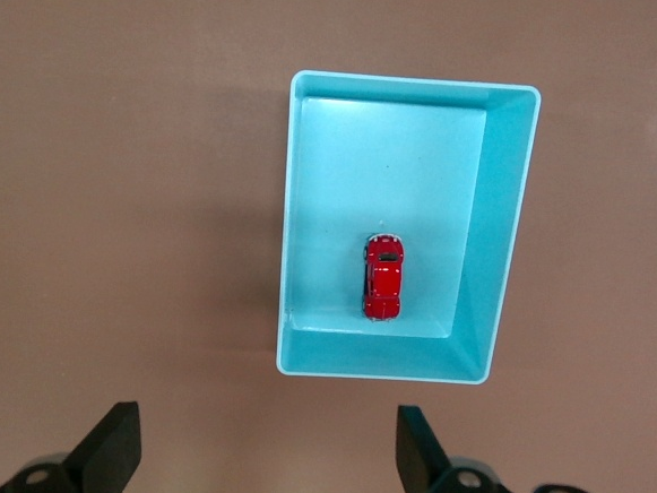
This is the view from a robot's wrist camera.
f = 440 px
Point to a blue box. -> (502,222)
Locate the red beetle toy and estimate the distance from the camera (centimetres). -> (383,277), 52.7 cm
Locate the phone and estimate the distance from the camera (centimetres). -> Not visible
